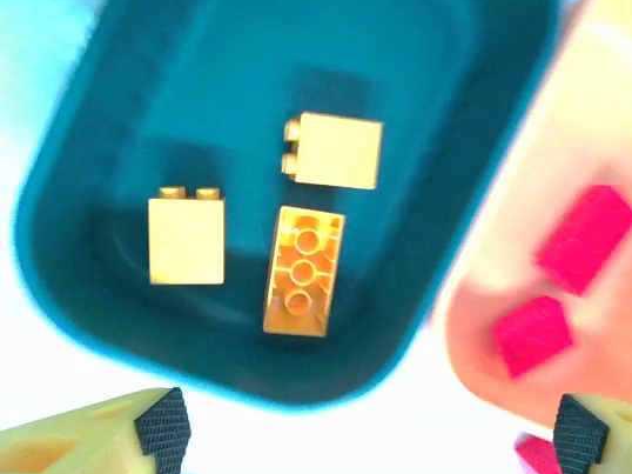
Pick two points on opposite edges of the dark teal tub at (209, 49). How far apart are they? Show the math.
Physical size ≈ 16.2 cm
Endpoints: (89, 49), (468, 222)
Apparent size = sqrt((468 - 89)^2 + (222 - 49)^2) = 417 px
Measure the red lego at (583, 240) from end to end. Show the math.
Physical size ≈ 6.4 cm
Endpoints: (553, 280), (618, 196)
Apparent size = sqrt((618 - 553)^2 + (280 - 196)^2) = 106 px
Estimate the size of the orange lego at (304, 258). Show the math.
Physical size ≈ 6.4 cm
Endpoints: (292, 334), (312, 211)
Apparent size = sqrt((312 - 292)^2 + (334 - 211)^2) = 125 px
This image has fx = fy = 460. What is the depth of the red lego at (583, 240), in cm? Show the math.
Distance from the camera = focal length * physical size / apparent size = 460 * 6.4 / 106 = 27.8 cm
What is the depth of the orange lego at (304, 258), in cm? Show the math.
Distance from the camera = focal length * physical size / apparent size = 460 * 6.4 / 125 = 23.6 cm
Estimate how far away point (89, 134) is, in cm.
18.1
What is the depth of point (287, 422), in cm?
27.0
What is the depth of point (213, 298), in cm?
24.3
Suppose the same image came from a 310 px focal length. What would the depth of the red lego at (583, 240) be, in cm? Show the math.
Distance from the camera = focal length * physical size / apparent size = 310 * 6.4 / 106 = 18.7 cm
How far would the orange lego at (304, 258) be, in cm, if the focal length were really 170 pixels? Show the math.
Distance from the camera = focal length * physical size / apparent size = 170 * 6.4 / 125 = 8.7 cm
